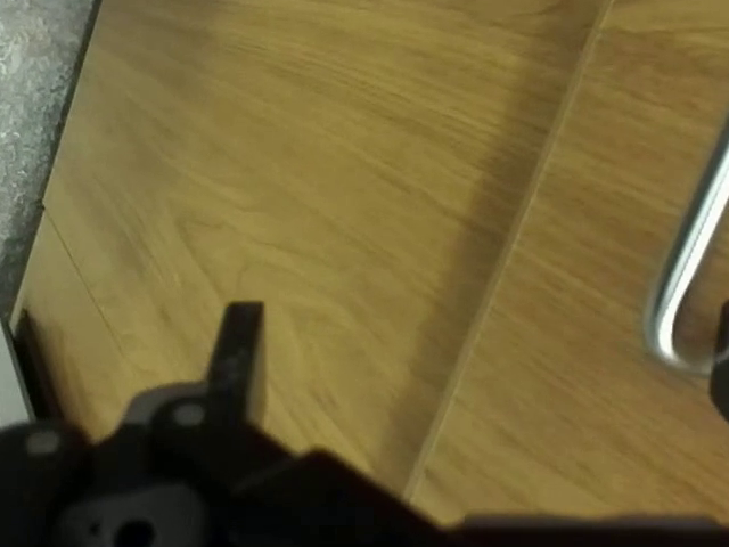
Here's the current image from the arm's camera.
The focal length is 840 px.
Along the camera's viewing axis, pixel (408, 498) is 0.267 m out.
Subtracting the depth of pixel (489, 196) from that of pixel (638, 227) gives -0.055 m.
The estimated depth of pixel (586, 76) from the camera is 0.232 m.
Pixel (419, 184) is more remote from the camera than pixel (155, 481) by 0.183 m.
